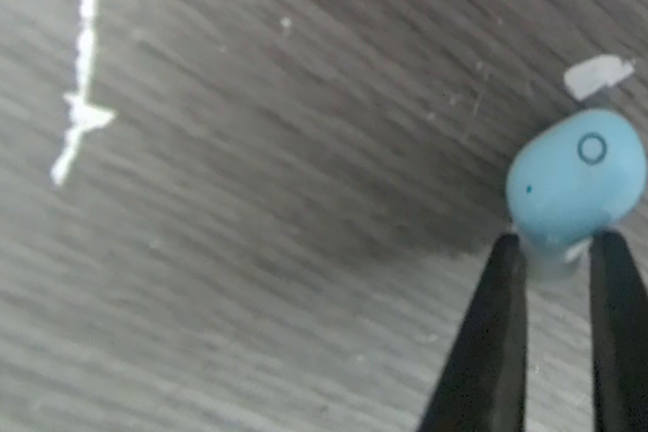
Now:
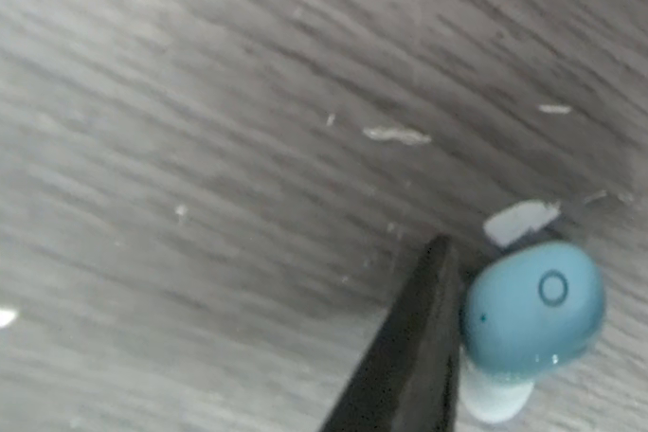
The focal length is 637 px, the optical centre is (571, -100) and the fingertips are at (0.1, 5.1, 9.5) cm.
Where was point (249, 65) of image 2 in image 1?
out of view
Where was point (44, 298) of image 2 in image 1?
[143, 101]
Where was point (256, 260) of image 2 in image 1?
[350, 84]
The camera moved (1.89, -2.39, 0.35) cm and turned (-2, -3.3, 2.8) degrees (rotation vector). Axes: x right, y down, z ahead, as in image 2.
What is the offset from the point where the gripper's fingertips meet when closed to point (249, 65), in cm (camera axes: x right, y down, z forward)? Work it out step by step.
Match in image 1: out of view, so can't triangulate
Depth ~ 8.0 cm
Right of the camera ~ -4.0 cm
Down from the camera ~ 1.9 cm
From the fingertips = (right, down, depth) - fingertips = (-4.0, 1.9, 8.0) - (0.1, 5.1, 9.5) = (-4.1, -3.2, -1.5) cm
Between the fingers? no
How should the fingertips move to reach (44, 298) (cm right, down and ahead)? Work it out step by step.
Match in image 1: (143, 101)
Lens distortion: small
With the camera's turn undone = (143, 101) rotated by (2, 3.3, -2.8) degrees = (208, 89)
Shift in y = 89 - 298 = -209 px
Pixels from centre = 89 - (-100) = 189 px
Depth = (focal length * move down - pixels from centre * move ahead) / shift = (637 * (-2.39) - 189 * 0.35) / (-209) = (-1522.43 - 66.15) / (-209) = -1588.58 / (-209) = 7.6 cm
Right of the camera ~ -6.3 cm
Down from the camera ~ 4.5 cm
From the fingertips = (right, down, depth) - fingertips = (-6.3, 4.5, 7.6) - (0.1, 5.1, 9.5) = (-6.4, -0.6, -1.9) cm
Between the fingers? no
